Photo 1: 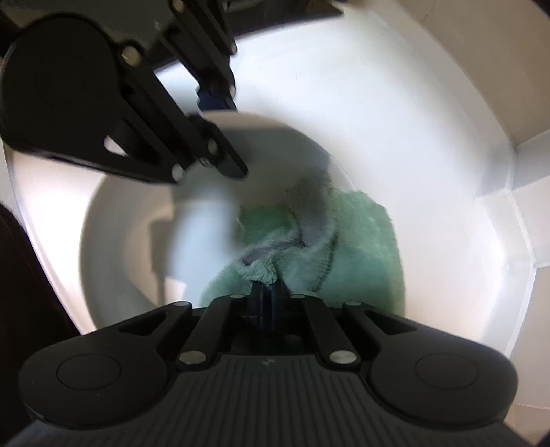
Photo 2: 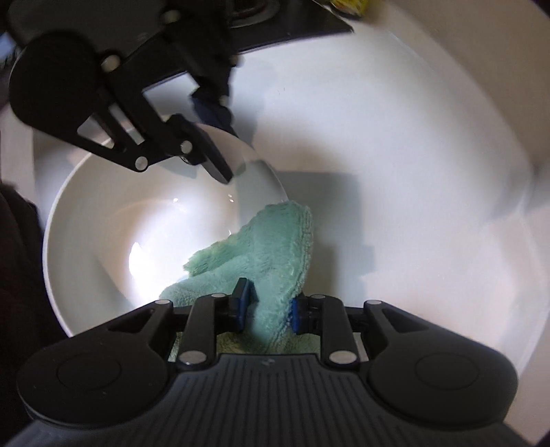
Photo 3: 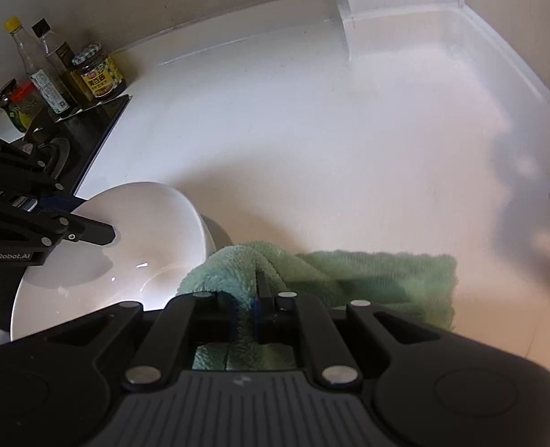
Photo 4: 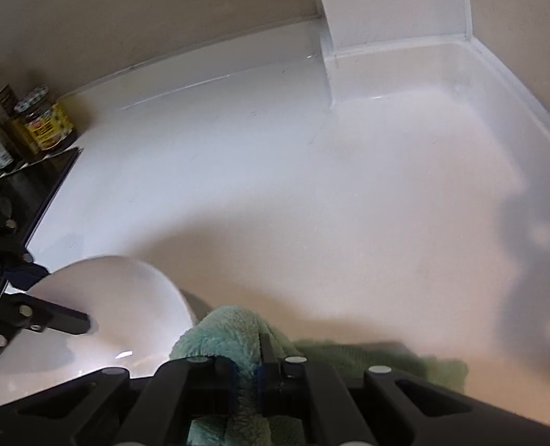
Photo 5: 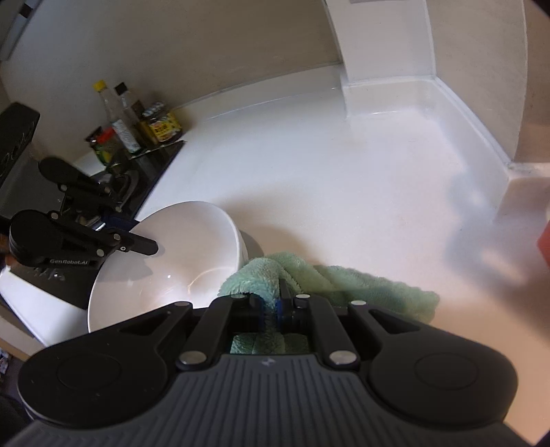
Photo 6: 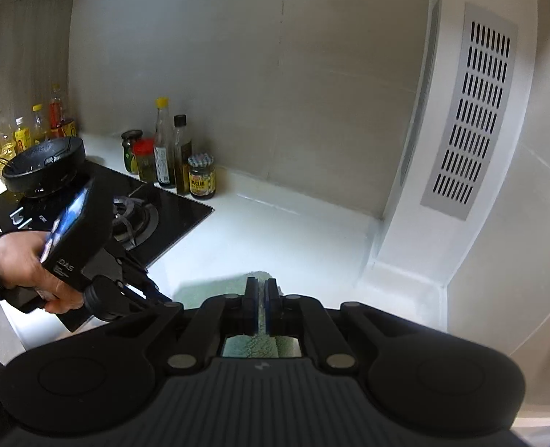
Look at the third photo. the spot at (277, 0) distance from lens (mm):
447
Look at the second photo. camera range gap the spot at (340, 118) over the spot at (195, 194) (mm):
55
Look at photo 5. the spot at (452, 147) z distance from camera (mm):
262
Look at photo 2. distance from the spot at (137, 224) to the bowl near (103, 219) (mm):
34
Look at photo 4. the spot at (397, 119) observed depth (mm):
349
